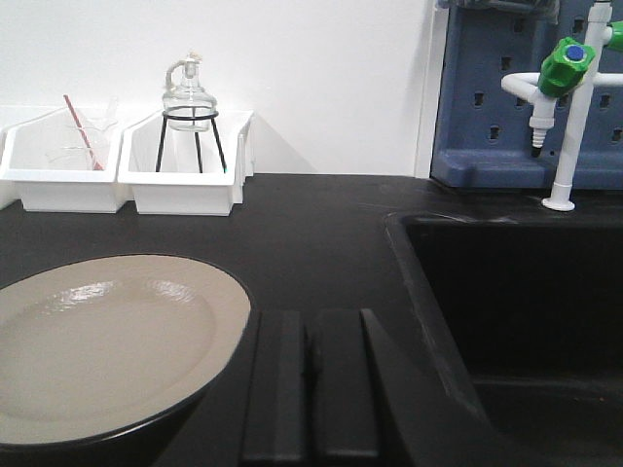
<question>Estimate how far the sunken black sink at 526,322 lies from the disk at 102,341 in the physical scene.
Options: 32.7 cm | 59.4 cm</question>
<answer>59.4 cm</answer>
<question>Estimate how far point 40,383 lies from point 412,165 in the physical scene.
Options: 318.4 cm | 146.8 cm | 67.7 cm</question>
<answer>67.7 cm</answer>
<question>Estimate how far point 188,164 lies from point 561,216 in the physical scene.
Options: 56.7 cm | 106.2 cm | 16.1 cm | 30.3 cm</question>
<answer>56.7 cm</answer>
